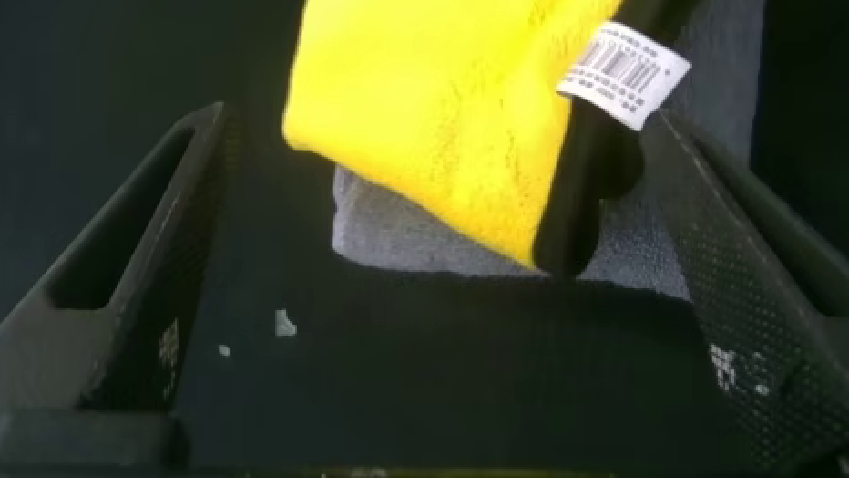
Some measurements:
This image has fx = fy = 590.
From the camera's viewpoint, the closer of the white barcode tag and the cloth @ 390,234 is the white barcode tag.
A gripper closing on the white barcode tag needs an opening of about 2.4 cm.
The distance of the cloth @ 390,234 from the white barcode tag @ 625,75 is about 11.1 cm.
